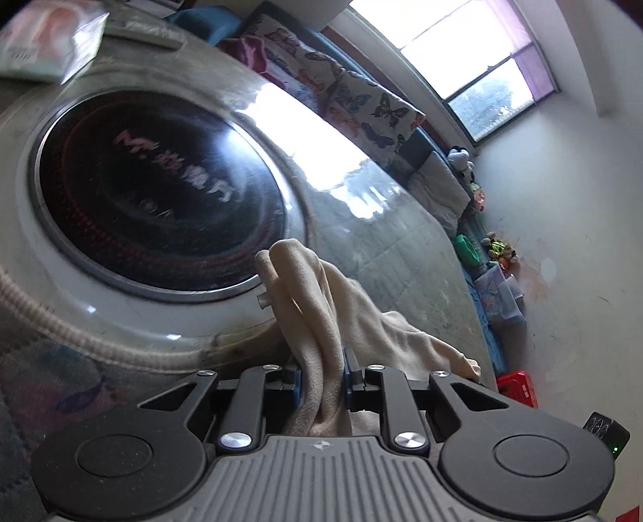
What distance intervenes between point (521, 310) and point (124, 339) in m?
2.414

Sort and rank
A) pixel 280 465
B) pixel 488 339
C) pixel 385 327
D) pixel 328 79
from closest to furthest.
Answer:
pixel 280 465
pixel 385 327
pixel 328 79
pixel 488 339

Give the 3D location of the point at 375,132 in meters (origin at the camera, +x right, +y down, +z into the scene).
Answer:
(0.332, -0.953, 1.700)

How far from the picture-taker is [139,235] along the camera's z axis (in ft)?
0.542

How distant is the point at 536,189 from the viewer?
6.849 feet

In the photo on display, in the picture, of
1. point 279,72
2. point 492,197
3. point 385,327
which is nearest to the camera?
point 385,327

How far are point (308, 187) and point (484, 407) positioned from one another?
31.2cm

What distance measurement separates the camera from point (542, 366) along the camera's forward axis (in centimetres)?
162.9

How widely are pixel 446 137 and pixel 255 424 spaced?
3.189 meters

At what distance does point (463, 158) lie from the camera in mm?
2108

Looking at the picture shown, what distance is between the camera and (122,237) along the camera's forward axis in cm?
15.5

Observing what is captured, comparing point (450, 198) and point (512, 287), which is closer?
point (512, 287)

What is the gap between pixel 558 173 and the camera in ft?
6.312

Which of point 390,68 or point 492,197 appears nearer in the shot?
point 390,68

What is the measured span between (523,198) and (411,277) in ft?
8.336

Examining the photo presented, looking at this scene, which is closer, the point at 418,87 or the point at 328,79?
the point at 328,79

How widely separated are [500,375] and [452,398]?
199.9 centimetres

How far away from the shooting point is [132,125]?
0.192 m

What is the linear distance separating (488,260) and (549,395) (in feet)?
3.765

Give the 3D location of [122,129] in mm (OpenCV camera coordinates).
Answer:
(-169, -130, 184)

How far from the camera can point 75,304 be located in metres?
0.118

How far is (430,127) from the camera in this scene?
2295 mm

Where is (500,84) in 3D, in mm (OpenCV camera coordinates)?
(1824, -2046, 2141)
